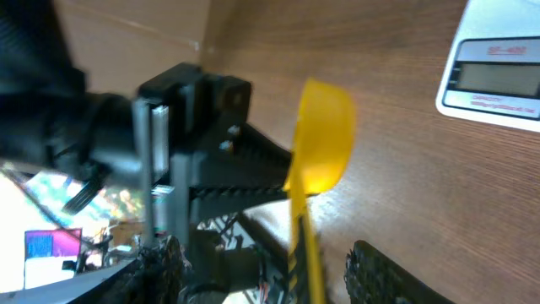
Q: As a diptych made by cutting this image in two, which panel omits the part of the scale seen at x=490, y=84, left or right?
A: Left.
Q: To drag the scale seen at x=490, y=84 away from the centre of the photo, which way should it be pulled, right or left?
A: Right.
